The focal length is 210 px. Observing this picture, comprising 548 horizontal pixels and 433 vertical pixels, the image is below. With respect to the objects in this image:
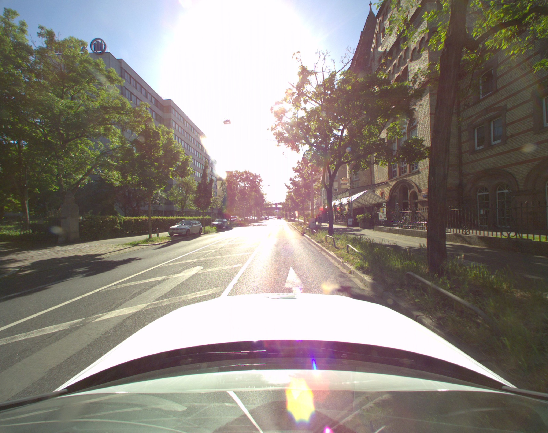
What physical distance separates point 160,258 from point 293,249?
5.59 metres

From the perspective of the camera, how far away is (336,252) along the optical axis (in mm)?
7632

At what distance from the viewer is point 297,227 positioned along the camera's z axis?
1003 inches

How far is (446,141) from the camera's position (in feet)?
12.6

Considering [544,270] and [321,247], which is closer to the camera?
[544,270]

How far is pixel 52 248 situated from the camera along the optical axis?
437 inches

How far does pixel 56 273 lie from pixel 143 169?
858 cm

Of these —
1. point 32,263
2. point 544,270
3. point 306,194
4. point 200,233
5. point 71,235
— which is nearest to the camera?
point 544,270

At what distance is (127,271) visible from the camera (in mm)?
6084

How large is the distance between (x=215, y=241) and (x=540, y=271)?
513 inches

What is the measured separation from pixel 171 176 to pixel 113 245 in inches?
238

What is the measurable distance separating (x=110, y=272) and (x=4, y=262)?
220 inches

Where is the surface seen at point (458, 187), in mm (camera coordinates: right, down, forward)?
(12731, -1953, 14436)

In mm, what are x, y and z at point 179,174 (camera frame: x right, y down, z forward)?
(-7327, -3033, 15291)

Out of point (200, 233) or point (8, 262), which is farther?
point (200, 233)

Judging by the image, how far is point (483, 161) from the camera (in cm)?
1290

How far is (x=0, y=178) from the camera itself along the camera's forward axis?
1271cm

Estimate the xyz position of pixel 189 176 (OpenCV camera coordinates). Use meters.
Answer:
(-7.11, -3.10, 16.60)

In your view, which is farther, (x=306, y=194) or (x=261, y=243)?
(x=306, y=194)

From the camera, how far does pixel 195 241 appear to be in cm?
1468

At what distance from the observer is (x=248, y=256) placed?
801 centimetres

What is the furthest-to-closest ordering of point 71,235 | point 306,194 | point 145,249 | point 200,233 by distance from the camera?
point 306,194 > point 200,233 > point 71,235 > point 145,249

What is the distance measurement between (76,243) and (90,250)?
3805 millimetres
